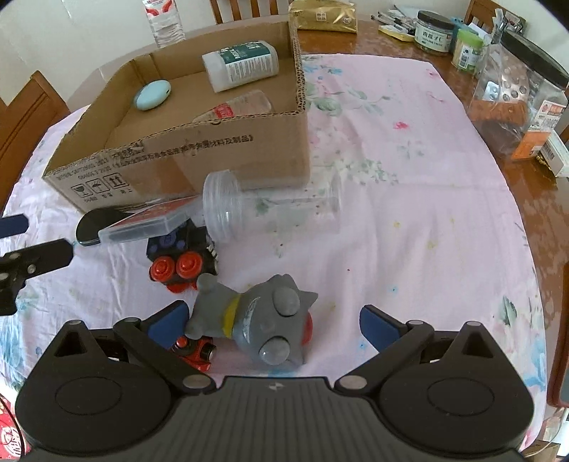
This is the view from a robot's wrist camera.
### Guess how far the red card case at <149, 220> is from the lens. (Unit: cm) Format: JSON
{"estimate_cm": 14.4}

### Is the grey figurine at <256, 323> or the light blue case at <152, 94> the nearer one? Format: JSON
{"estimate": "grey figurine"}

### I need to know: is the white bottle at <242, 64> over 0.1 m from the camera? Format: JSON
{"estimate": true}

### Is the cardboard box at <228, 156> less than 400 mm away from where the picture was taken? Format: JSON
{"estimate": true}

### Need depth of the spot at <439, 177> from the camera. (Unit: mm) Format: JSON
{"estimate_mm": 208}

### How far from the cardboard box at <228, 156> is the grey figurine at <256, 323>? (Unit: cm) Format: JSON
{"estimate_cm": 11.9}

